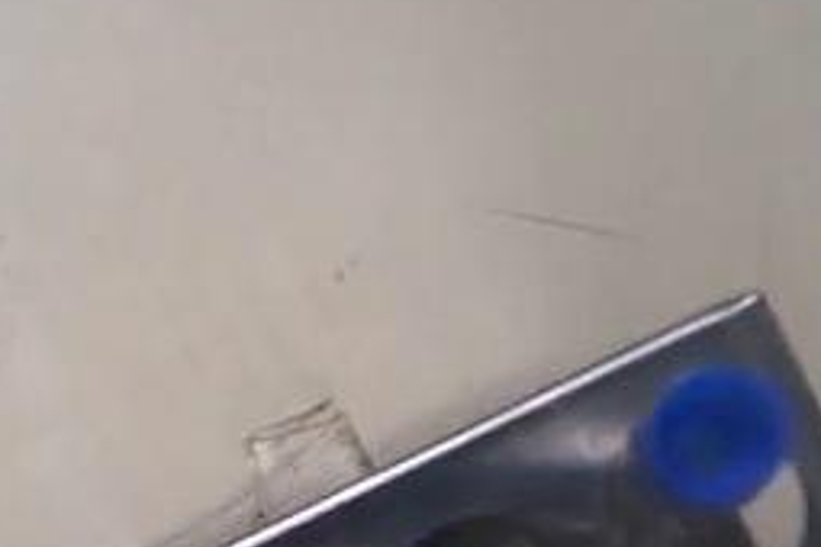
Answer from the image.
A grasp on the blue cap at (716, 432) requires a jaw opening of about 13 mm.
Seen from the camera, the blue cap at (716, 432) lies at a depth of 136 mm.
